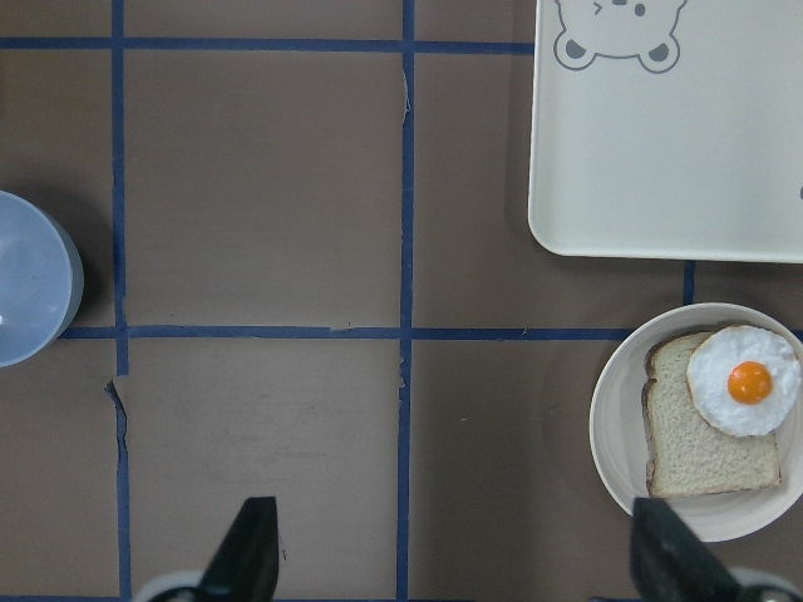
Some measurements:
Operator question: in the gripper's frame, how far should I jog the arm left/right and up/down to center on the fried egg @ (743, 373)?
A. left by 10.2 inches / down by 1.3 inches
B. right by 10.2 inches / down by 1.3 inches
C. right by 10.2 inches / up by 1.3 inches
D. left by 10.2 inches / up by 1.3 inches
B. right by 10.2 inches / down by 1.3 inches
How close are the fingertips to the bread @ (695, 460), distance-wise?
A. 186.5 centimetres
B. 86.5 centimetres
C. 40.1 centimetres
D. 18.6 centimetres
C. 40.1 centimetres
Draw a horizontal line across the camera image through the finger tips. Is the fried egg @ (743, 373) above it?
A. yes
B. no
A. yes
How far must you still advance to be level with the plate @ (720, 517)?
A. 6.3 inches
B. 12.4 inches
B. 12.4 inches
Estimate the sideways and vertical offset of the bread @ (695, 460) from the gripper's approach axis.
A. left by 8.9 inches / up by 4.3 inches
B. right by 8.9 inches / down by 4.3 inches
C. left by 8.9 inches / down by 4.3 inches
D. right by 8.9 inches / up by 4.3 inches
B. right by 8.9 inches / down by 4.3 inches
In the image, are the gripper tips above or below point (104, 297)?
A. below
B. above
A. below
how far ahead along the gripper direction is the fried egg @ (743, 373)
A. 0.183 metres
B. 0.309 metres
B. 0.309 metres
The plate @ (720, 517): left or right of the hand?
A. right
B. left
A. right
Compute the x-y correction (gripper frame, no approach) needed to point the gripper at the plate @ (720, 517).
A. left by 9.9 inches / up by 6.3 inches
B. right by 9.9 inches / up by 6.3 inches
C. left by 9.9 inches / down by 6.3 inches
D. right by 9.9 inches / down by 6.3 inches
D. right by 9.9 inches / down by 6.3 inches
